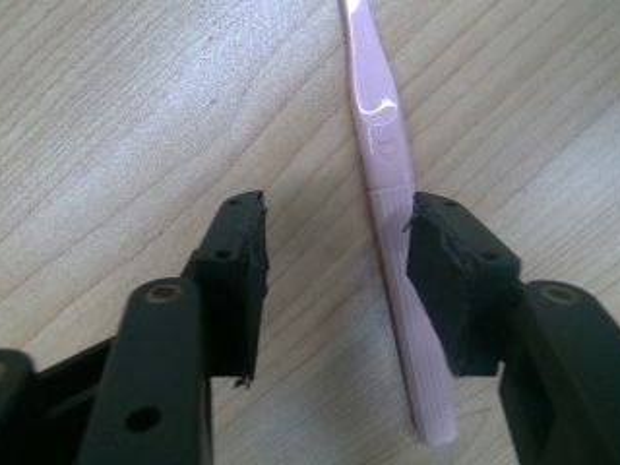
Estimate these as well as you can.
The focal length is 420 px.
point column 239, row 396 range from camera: 13.4 centimeters.
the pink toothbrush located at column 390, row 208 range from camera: 12.2 centimeters.
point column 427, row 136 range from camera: 12.0 centimeters.
